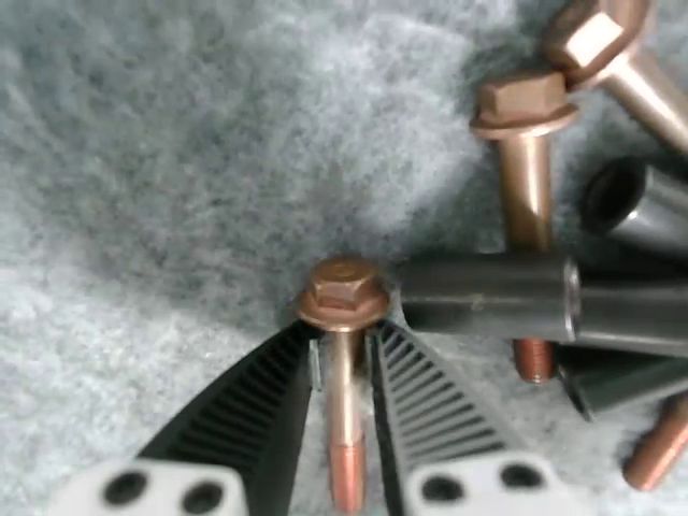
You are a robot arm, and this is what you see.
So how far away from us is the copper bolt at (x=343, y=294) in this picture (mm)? 107 mm
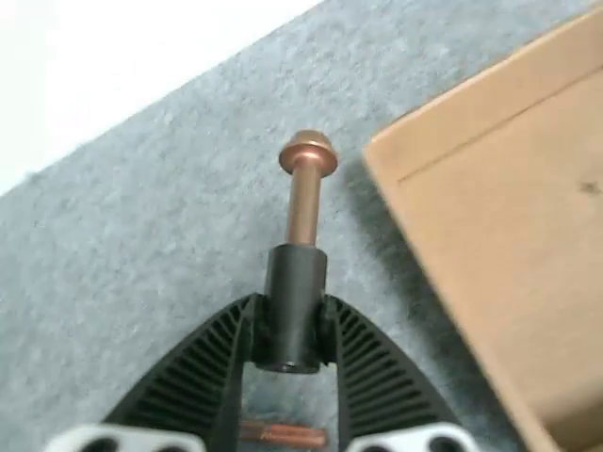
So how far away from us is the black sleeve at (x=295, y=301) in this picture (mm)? 120 mm
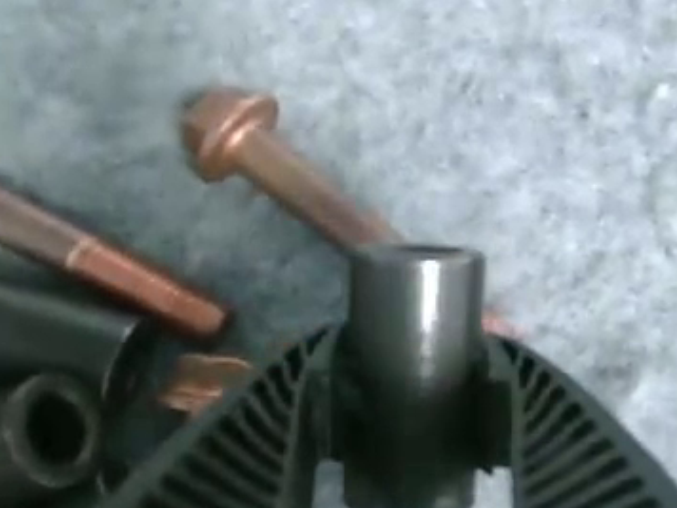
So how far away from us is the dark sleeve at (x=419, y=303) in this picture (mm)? 115 mm
